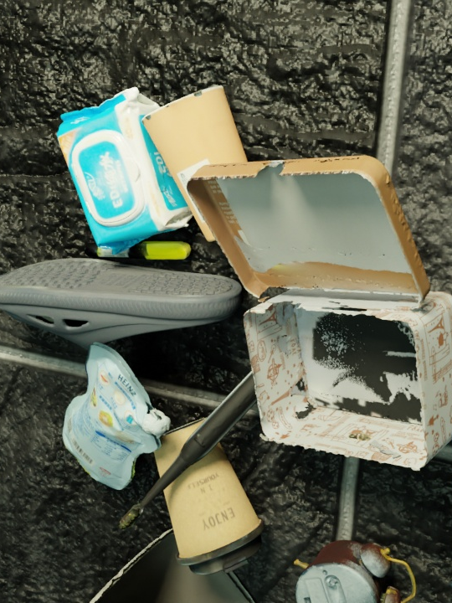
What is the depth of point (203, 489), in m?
0.724
